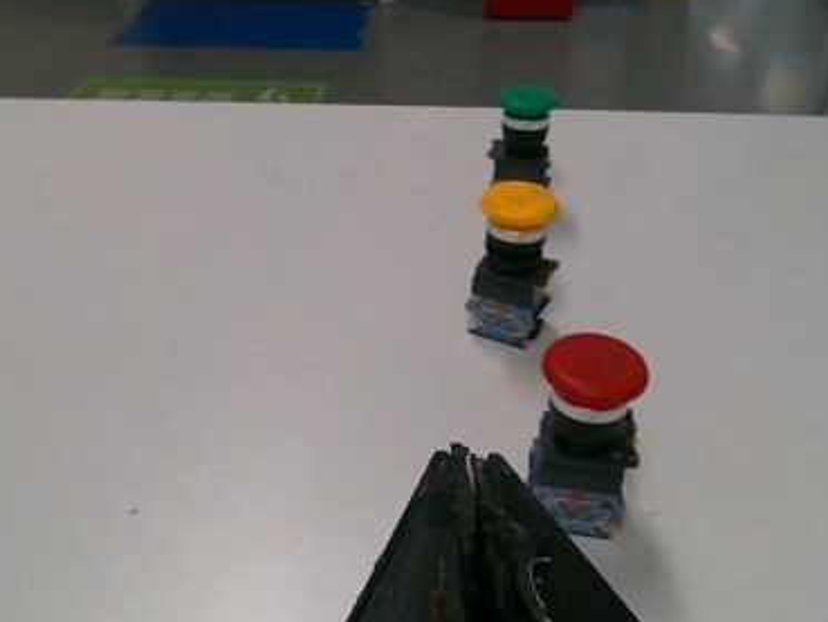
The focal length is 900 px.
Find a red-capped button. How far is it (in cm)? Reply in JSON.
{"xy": [591, 369], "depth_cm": 31.9}
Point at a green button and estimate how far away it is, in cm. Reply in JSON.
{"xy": [526, 99], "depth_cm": 54.6}
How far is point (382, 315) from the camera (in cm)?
47.8
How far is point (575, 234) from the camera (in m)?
0.55
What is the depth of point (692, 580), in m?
0.34
